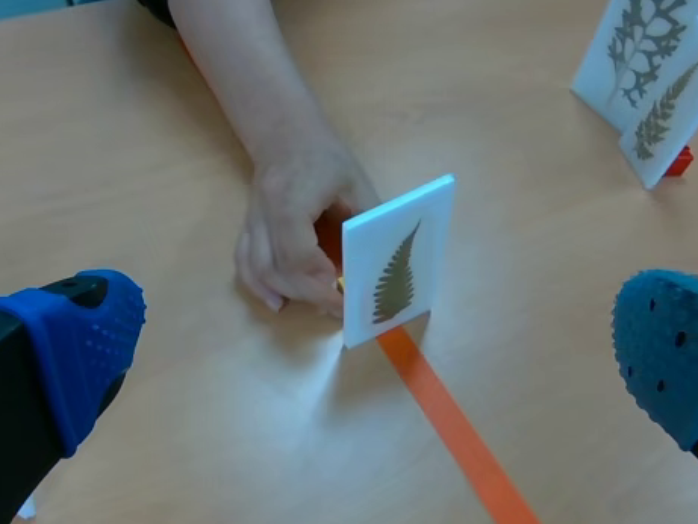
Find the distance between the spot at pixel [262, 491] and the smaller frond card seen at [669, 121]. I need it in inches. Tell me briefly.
approx 14.8 inches
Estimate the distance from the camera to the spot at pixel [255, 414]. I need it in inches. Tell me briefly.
Roughly 12.8 inches.
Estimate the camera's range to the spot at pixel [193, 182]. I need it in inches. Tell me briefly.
Estimated at 17.0 inches.
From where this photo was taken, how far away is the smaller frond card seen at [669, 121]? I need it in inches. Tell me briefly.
About 17.1 inches.
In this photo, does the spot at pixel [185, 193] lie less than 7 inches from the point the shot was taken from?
no
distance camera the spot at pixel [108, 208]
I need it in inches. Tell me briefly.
Roughly 16.2 inches from the viewpoint.
